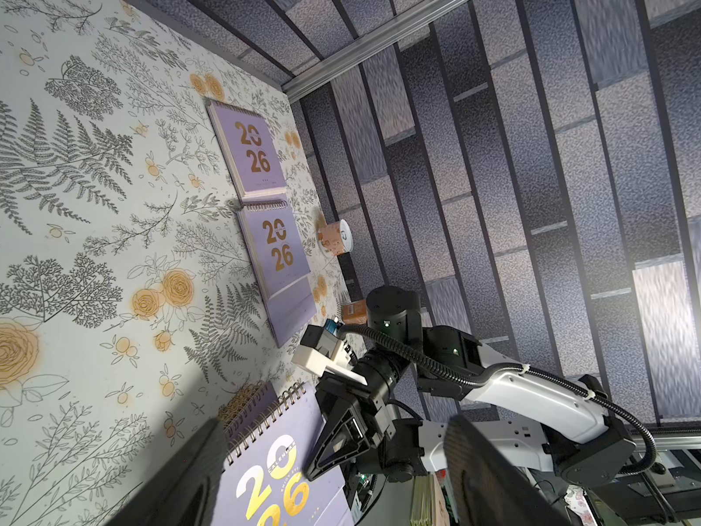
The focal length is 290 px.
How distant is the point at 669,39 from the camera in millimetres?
586

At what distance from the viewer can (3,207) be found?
199 mm

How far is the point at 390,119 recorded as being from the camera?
74.7cm

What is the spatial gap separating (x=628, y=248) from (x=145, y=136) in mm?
902

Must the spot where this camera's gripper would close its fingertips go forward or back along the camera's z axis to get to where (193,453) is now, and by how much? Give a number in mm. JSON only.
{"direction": "back", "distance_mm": 23}

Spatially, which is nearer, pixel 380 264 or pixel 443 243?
pixel 443 243

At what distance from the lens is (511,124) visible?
68.1cm

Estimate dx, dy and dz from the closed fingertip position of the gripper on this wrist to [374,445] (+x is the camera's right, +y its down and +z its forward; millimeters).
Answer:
(33, 149, 252)

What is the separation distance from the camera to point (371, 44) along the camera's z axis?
0.707 metres

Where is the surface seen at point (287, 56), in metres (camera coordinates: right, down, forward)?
(-0.145, -0.440, 0.662)

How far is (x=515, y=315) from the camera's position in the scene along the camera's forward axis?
762 mm

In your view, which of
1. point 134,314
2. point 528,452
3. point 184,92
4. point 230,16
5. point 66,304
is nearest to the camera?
point 66,304

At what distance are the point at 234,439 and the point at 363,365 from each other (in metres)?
0.171

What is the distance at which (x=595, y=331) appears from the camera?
723mm

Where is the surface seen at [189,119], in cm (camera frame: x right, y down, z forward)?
(-22.5, -18.7, 39.4)

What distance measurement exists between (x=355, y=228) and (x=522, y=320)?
471mm

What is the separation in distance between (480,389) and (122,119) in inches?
20.25

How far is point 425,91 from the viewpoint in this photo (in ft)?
2.341

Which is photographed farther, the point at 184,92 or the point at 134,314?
the point at 184,92

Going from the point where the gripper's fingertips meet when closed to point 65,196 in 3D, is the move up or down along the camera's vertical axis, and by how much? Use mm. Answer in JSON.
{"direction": "up", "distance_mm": 103}

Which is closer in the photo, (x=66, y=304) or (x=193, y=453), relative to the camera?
(x=193, y=453)

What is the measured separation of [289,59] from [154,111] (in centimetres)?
43.9

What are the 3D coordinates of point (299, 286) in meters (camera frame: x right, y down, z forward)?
(-0.099, 0.042, 0.561)

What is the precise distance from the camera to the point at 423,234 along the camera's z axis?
2.561ft

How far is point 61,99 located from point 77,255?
136mm

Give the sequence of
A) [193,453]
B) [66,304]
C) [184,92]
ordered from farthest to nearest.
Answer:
[184,92] → [66,304] → [193,453]

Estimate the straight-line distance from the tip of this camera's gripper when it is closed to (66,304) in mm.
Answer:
255
